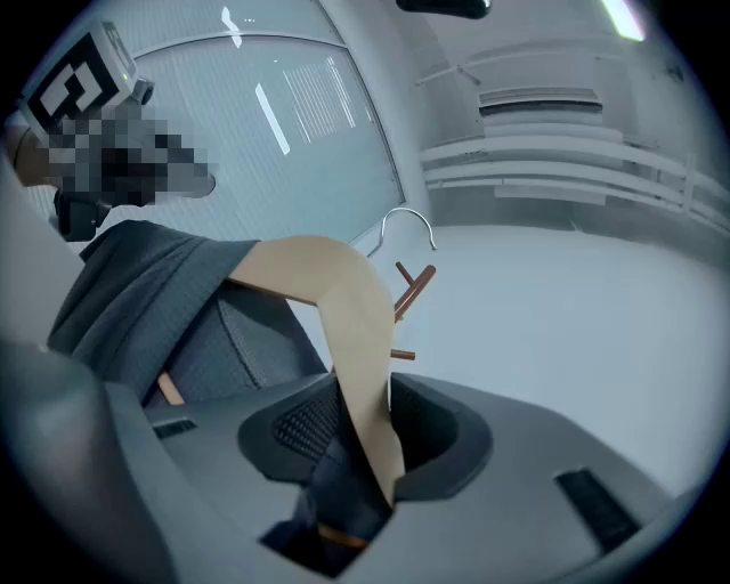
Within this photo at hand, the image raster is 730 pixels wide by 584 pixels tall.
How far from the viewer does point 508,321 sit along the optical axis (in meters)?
0.47

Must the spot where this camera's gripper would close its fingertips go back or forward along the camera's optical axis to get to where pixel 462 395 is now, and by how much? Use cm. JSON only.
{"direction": "back", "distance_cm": 4.0}

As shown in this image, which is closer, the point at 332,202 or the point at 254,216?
the point at 254,216

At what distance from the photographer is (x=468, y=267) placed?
0.71 metres

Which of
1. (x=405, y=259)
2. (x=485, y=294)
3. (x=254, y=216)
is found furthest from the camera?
(x=405, y=259)

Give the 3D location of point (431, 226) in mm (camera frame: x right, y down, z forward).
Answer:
(442, -429, 1098)

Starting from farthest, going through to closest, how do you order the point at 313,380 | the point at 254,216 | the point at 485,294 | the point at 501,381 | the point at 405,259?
1. the point at 405,259
2. the point at 485,294
3. the point at 254,216
4. the point at 501,381
5. the point at 313,380

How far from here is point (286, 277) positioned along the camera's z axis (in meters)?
0.11

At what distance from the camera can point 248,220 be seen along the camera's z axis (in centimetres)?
44.8

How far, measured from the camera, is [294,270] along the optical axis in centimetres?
11.1

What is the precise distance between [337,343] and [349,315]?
2.0cm

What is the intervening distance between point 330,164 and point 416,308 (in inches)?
26.01

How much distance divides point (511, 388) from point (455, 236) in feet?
2.77

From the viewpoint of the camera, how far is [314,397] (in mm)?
76

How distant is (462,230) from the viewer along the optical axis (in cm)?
95.7

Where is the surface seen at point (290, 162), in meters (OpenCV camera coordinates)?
(-0.264, -0.437, 0.487)

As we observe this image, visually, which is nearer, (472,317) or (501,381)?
(501,381)

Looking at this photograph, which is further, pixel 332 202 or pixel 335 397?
pixel 332 202

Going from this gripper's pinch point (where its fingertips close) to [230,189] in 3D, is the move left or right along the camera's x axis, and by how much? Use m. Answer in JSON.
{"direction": "left", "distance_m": 0.398}

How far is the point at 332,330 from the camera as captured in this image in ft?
0.34

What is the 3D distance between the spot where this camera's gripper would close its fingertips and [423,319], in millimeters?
544

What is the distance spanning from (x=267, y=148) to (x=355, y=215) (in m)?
0.42

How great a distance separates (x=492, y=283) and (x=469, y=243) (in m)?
0.34

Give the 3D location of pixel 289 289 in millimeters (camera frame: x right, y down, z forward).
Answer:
(-51, 0, 107)

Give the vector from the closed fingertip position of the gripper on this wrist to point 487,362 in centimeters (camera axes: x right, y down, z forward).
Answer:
(34.9, 15.4, 30.3)

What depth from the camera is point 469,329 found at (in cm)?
50.9

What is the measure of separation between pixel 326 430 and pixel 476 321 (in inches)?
23.03
